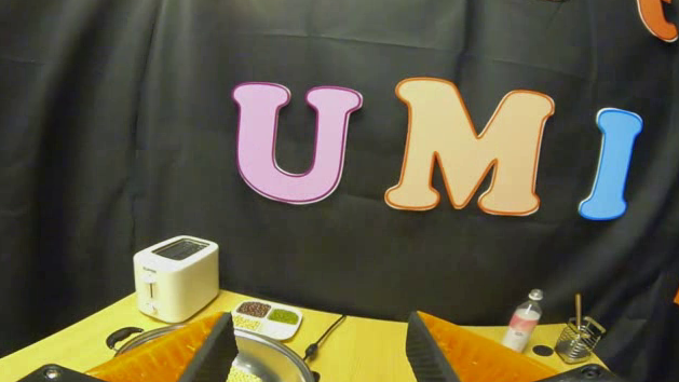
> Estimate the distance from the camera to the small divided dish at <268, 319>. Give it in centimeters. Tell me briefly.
That's 72.5 centimeters.
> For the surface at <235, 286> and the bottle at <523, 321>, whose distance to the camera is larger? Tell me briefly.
The surface at <235, 286>, it's more distant.
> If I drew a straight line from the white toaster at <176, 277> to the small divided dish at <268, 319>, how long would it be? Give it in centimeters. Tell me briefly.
Roughly 23.6 centimeters.
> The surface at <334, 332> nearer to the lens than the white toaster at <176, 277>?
no
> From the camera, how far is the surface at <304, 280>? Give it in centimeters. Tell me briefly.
Close to 81.5 centimeters.
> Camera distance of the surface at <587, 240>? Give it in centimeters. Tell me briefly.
Its depth is about 68.8 centimeters.
